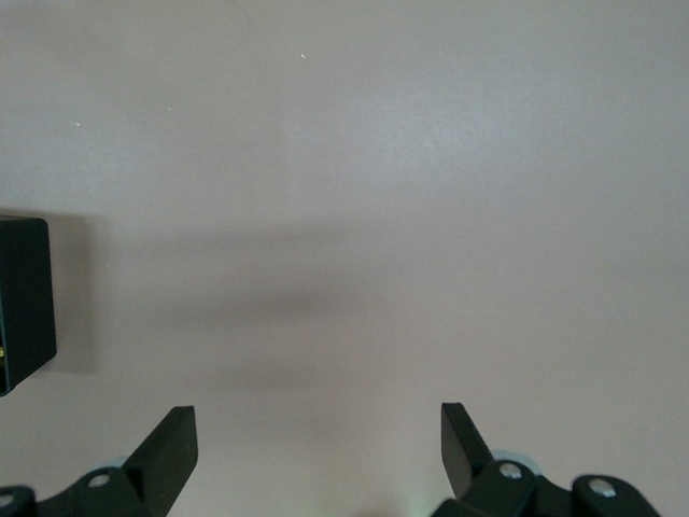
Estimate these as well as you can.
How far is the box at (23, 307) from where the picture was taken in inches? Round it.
22
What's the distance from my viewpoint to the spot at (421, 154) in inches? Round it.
23
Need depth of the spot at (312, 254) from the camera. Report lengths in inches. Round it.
24
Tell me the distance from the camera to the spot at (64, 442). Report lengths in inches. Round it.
27
